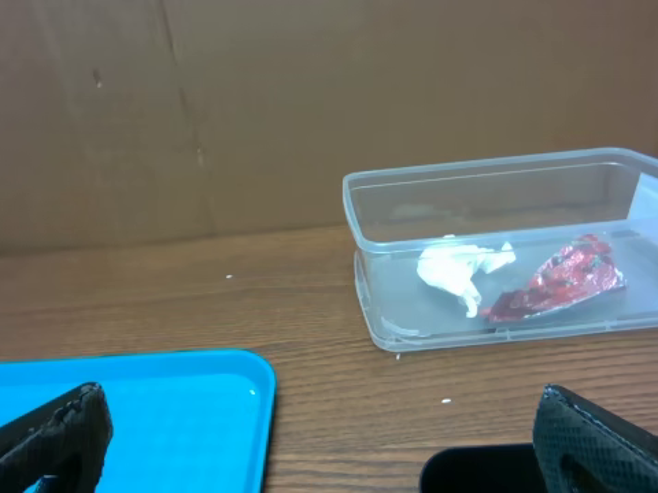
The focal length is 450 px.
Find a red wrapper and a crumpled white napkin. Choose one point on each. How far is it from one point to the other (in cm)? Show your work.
Red wrapper: at (564, 278), depth: about 35.4 cm
Crumpled white napkin: at (461, 267), depth: about 34.3 cm
Offset across the image: about 8.7 cm
Depth offset = 35.4 - 34.3 = 1.1 cm
Straight-line distance = sqrt(offset across the image^2 + depth offset^2) = sqrt(8.7^2 + 1.1^2) = 8.8 cm
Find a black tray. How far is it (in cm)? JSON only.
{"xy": [474, 470], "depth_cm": 24.5}
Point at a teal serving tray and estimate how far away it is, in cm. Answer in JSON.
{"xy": [180, 419], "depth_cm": 33.5}
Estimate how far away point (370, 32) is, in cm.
52.2
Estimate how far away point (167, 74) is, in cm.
54.2
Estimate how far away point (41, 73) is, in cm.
54.0
